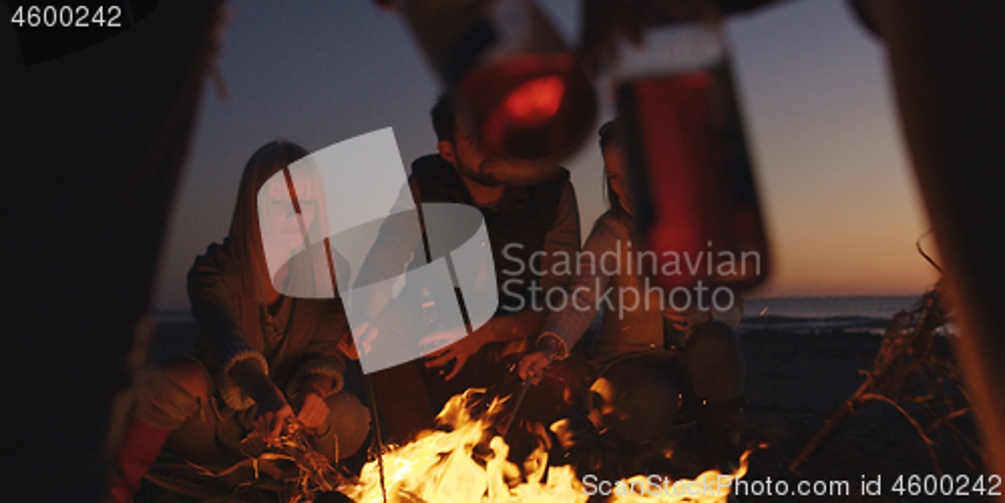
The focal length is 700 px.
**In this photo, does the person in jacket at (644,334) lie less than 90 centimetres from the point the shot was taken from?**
No.

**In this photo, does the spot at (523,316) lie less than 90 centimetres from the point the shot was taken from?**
No.

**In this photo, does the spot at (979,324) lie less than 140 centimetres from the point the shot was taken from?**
Yes.

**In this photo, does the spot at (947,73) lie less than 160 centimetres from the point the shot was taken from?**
Yes.

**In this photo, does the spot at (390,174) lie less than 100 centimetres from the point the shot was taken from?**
No.

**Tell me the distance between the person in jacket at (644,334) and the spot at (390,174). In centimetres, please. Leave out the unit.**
87

